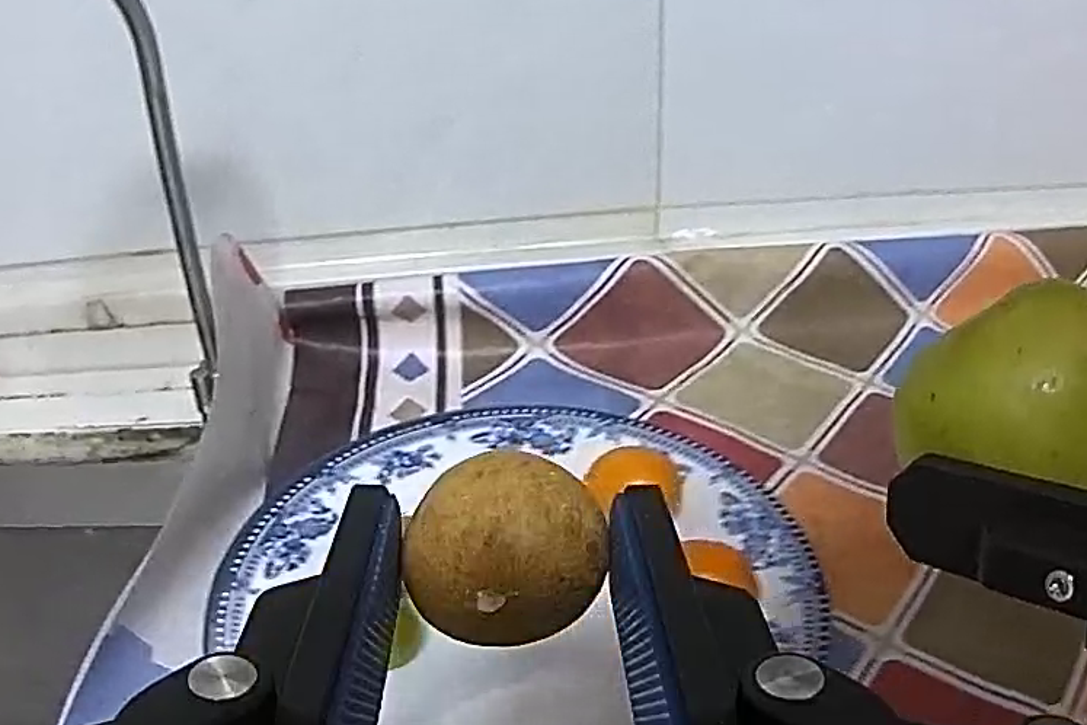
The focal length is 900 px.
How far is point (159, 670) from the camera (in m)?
0.271
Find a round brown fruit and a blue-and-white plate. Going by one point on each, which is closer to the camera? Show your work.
Round brown fruit: pixel (504, 551), depth ≈ 11.2 cm
Blue-and-white plate: pixel (283, 548), depth ≈ 32.3 cm
Comparison: 11.2 < 32.3
Answer: round brown fruit
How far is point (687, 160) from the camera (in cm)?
45.3
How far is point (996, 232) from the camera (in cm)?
46.0
